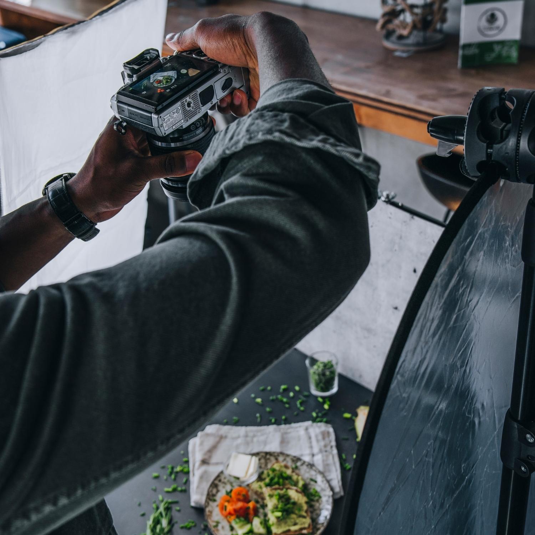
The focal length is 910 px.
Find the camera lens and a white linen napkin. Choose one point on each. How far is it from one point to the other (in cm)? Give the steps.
Camera lens: at (183, 142), depth ≈ 87.5 cm
White linen napkin: at (260, 441), depth ≈ 136.3 cm
Difference in the image plane ≈ 38.9 cm
Depth difference = 136.3 - 87.5 = 48.8 cm
Straight-line distance = sqrt(difference in the image plane^2 + depth difference^2) = sqrt(38.9^2 + 48.8^2) = 62.4 cm
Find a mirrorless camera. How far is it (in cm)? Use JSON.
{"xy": [174, 102], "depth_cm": 85.1}
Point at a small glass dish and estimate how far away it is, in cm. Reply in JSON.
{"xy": [322, 373], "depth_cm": 140.8}
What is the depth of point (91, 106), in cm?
127.5
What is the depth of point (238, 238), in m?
0.68
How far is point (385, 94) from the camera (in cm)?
176.9
